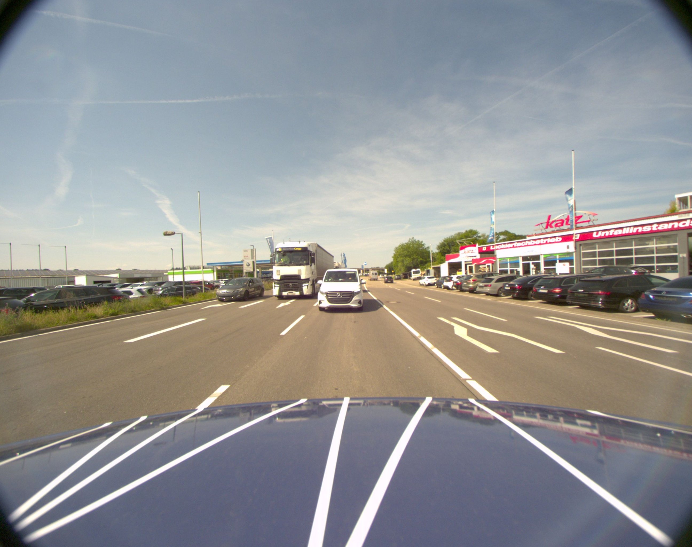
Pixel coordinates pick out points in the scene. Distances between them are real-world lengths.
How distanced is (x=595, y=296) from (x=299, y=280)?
1434cm

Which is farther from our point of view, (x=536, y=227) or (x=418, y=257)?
(x=418, y=257)

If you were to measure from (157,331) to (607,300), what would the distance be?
53.4 ft

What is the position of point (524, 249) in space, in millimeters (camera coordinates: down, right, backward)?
(-2857, 18991, -26092)

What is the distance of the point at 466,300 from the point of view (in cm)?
1475

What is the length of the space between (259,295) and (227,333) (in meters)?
10.7

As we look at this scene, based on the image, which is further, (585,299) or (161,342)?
(585,299)

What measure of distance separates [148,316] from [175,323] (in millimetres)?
2637

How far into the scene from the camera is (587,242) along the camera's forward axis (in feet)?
69.6

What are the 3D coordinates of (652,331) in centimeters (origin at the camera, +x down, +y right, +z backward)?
(154, 854, -679)

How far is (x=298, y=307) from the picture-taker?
12.8 metres

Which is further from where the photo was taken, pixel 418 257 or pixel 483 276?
pixel 418 257

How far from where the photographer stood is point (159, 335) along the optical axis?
7245 mm

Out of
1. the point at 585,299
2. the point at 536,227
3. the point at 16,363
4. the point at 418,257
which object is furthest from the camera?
the point at 418,257

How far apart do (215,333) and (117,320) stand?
538 cm

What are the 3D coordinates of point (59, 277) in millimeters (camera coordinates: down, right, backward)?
(273, -66720, -56303)

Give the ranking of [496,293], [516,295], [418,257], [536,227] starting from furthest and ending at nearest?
[418,257] > [536,227] > [496,293] > [516,295]

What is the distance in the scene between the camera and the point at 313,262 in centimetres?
1588

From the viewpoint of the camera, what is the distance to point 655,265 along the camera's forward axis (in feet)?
58.3

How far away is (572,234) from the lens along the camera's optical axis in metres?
22.1

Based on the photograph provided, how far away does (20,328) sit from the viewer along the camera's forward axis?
21.9ft

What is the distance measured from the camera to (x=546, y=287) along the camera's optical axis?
39.8 feet

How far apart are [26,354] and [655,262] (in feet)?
107
